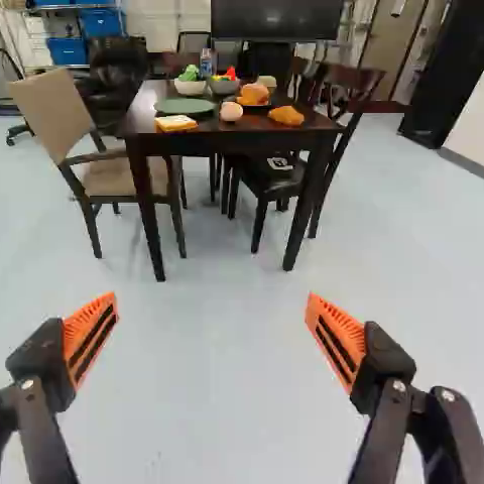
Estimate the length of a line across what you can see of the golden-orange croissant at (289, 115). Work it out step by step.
True size ≈ 12.9 cm
Edges: (267, 115), (304, 115)
Size in the image = 304 − 267 = 37 px
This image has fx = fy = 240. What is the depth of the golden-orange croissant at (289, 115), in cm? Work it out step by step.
Depth = focal length × true size / size in the image = 240 × 12.9 / 37 = 83.7 cm
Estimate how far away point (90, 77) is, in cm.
295.8
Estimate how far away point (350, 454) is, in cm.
75.5
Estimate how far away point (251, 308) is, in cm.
114.1
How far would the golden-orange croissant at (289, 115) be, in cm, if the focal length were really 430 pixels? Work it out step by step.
Depth = focal length × true size / size in the image = 430 × 12.9 / 37 = 149.9 cm
